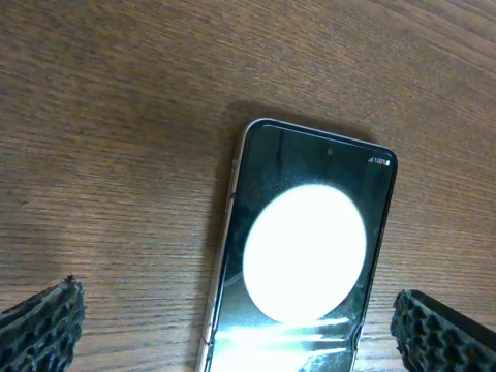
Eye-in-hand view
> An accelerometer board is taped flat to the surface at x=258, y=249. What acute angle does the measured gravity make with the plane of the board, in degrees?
87
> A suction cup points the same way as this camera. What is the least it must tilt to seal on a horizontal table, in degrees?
24
